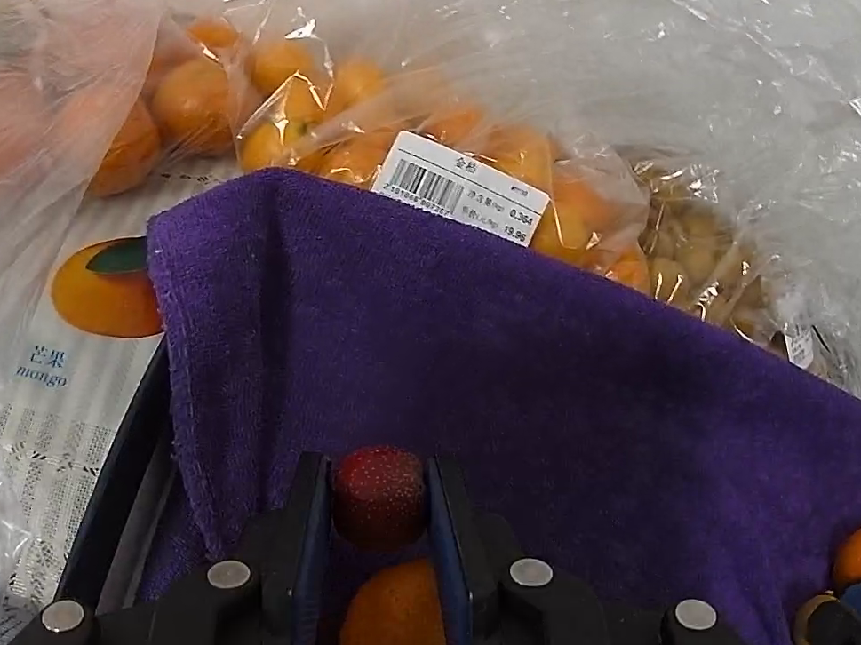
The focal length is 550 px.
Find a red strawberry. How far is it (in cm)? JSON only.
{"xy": [377, 510], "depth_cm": 10.6}
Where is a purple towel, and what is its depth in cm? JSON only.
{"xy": [649, 453], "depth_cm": 16.7}
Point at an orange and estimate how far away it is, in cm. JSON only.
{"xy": [392, 633], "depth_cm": 9.4}
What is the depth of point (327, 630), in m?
0.11
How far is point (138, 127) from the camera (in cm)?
16.8
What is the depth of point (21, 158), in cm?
12.0
